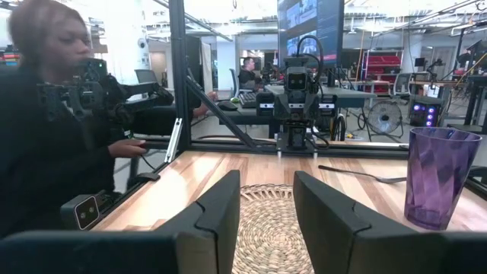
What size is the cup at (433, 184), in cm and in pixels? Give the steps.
Actual span ≈ 16.8 cm
Edge pixels: (424, 227), (447, 127)
Span in pixels = √((447 - 424)² + (227 - 127)²) = 103 px
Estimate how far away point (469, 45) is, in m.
4.494
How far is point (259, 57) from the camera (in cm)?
492.5
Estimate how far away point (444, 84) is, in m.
4.315
